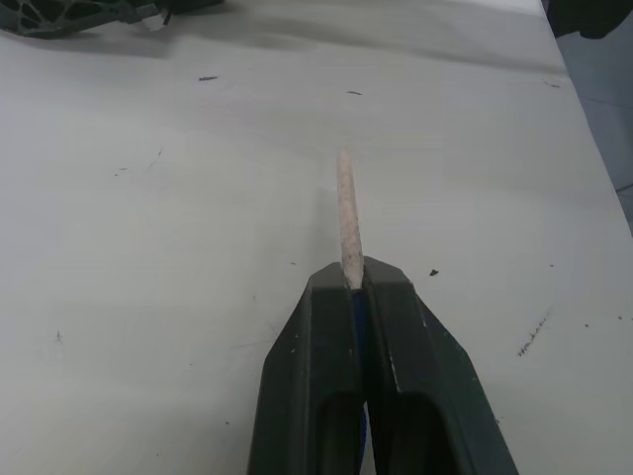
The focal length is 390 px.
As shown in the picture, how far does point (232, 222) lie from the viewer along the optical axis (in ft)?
0.407

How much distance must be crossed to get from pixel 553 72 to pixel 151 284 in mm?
206

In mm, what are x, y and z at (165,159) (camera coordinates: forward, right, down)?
(139, -54, -27)

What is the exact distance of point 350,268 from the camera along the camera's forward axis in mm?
90

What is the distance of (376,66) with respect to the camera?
7.06 inches

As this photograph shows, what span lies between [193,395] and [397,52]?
6.79 inches

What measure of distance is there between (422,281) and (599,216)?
0.078 m

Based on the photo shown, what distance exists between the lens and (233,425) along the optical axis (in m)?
0.090

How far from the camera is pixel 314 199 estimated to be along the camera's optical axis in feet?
0.427

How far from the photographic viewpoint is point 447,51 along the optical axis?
19.3 centimetres

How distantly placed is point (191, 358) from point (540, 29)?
24.4 cm

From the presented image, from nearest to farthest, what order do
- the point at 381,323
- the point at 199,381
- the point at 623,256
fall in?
1. the point at 381,323
2. the point at 199,381
3. the point at 623,256

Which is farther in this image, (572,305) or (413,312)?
(572,305)

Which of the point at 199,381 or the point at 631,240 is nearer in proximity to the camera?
the point at 199,381

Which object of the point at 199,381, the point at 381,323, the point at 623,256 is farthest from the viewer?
the point at 623,256

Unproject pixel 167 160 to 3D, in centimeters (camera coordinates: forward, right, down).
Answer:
(13.9, -5.4, -2.7)

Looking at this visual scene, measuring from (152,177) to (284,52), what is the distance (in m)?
0.090

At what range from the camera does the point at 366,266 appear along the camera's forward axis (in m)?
0.088

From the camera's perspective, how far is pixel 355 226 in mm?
114

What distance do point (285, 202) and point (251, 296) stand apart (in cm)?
3.5

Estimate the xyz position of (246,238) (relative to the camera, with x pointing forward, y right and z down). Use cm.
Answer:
(12.1, -2.2, 0.1)

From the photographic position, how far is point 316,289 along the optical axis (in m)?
0.075

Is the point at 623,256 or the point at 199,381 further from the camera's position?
the point at 623,256
